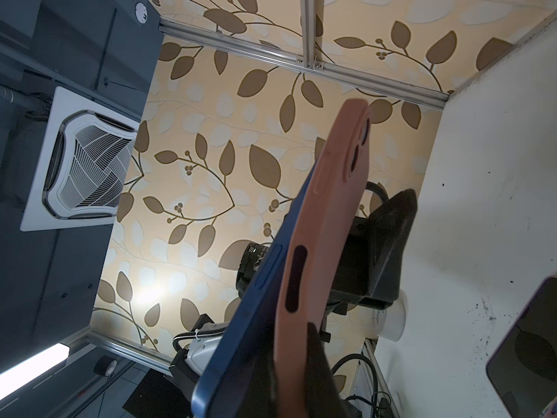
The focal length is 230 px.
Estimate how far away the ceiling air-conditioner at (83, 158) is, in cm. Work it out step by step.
Real size ≈ 91.8 cm
Endpoints: (66, 227), (98, 104)
Size in the image = √((98 - 66)² + (227 - 104)²) = 127 px
Depth = focal length × real size / size in the image = 230 × 91.8 / 127 = 166.3 cm
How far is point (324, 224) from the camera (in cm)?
8.8
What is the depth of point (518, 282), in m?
0.30
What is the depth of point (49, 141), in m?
1.55
